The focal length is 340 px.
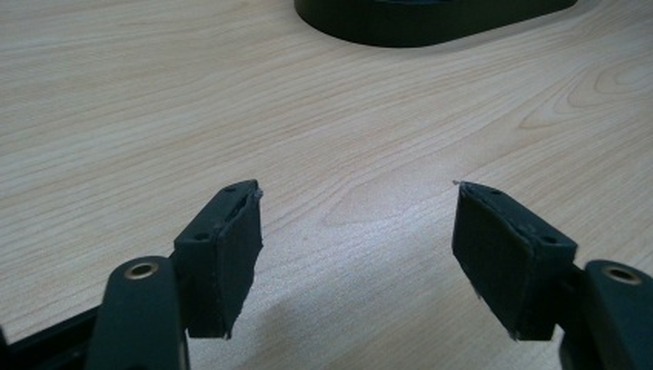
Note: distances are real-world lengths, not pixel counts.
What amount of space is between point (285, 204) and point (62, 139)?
0.12m

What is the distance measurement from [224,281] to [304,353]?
0.173 ft

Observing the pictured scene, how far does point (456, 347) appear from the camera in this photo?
0.11 meters

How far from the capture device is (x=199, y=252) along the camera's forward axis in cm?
6.8

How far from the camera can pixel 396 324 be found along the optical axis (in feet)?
0.38

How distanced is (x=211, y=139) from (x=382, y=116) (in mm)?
94

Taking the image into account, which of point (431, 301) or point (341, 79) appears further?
point (341, 79)

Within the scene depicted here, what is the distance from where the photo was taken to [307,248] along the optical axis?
0.13m

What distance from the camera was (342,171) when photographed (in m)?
0.16

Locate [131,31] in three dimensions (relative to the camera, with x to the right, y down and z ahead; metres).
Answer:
(-0.142, -0.112, 0.242)

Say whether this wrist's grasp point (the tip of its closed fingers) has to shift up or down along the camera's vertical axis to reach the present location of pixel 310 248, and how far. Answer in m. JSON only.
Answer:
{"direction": "down", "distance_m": 0.018}

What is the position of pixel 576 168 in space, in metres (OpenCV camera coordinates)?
(0.128, -0.008, 0.169)

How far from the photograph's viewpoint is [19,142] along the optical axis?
6.50 inches

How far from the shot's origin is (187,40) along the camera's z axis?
23.6cm

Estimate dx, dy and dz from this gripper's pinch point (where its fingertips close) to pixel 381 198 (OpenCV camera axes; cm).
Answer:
(1.5, -0.2, 3.9)

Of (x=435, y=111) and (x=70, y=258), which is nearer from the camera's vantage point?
(x=70, y=258)

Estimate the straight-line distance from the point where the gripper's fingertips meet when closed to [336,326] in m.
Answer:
0.04

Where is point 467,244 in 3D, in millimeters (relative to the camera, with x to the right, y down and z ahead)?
(38, 16, 91)

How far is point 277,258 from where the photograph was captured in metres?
0.13

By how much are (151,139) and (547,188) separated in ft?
0.65

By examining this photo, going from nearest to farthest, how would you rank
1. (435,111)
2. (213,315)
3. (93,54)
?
1. (213,315)
2. (435,111)
3. (93,54)

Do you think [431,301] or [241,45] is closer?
[431,301]

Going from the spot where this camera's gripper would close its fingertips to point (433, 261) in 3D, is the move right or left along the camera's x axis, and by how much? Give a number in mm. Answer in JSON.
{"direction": "right", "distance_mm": 33}

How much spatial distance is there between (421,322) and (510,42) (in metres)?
0.23

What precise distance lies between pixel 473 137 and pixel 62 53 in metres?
0.26

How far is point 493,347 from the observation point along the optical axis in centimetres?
11.2

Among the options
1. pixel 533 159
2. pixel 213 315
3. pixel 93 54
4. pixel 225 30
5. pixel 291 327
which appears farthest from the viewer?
pixel 225 30
